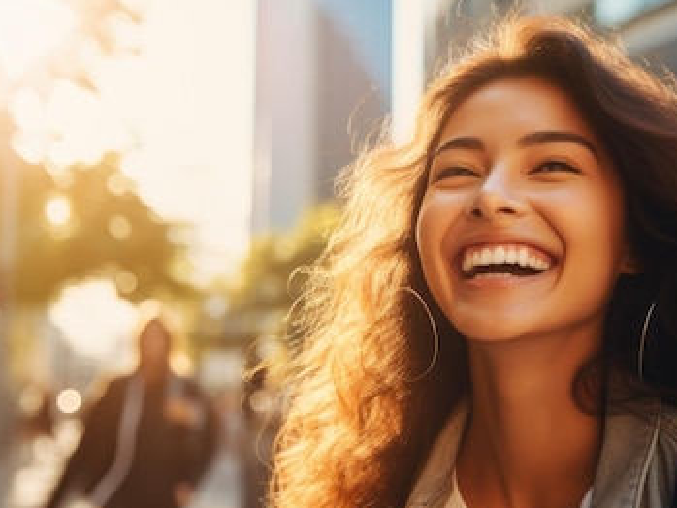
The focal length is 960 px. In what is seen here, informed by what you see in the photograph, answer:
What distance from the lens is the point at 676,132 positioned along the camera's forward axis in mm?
1710

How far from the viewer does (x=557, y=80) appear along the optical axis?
5.91ft

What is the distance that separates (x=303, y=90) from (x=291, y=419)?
71.4 metres

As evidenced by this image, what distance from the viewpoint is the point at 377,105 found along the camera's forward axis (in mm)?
3652

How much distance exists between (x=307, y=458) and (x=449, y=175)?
81 cm

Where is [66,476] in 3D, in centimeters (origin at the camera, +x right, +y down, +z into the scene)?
(-166, 136, 585)

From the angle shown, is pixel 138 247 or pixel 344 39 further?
pixel 344 39

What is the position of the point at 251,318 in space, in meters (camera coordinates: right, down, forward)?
(-3.52, 2.63, 38.61)

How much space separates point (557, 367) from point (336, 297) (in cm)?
81

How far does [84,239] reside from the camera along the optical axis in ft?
72.0

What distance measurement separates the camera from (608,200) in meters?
1.69

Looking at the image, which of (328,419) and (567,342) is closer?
(567,342)

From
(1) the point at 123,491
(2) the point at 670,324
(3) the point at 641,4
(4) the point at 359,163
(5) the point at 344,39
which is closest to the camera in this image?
(2) the point at 670,324

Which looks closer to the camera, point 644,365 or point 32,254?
point 644,365

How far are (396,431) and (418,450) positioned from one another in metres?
0.07

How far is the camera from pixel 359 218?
240cm

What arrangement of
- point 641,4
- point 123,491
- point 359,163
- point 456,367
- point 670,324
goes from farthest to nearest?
1. point 641,4
2. point 123,491
3. point 359,163
4. point 456,367
5. point 670,324

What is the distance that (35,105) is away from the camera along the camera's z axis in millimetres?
6878

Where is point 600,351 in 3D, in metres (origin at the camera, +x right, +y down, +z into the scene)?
(0.49, 0.18, 1.75)

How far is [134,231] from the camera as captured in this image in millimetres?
21031

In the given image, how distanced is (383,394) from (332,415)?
0.55ft

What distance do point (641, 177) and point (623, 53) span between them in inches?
17.5

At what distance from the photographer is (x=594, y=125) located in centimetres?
175
